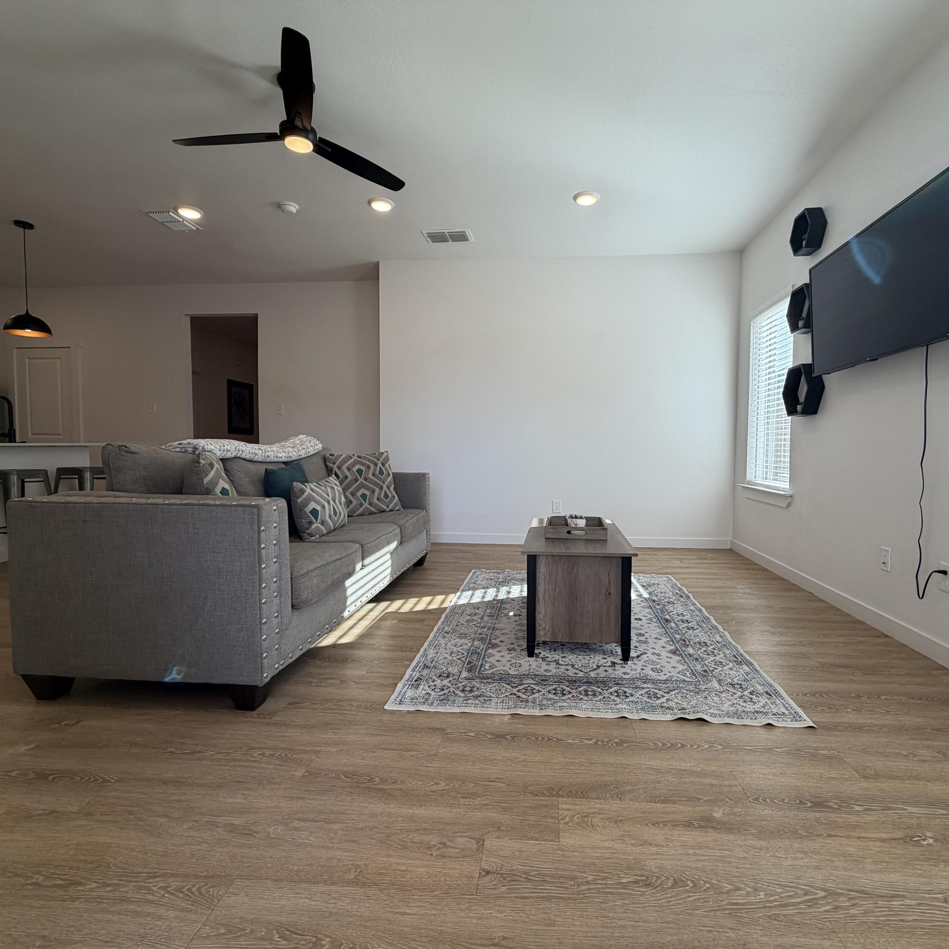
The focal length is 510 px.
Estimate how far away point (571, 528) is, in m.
2.76
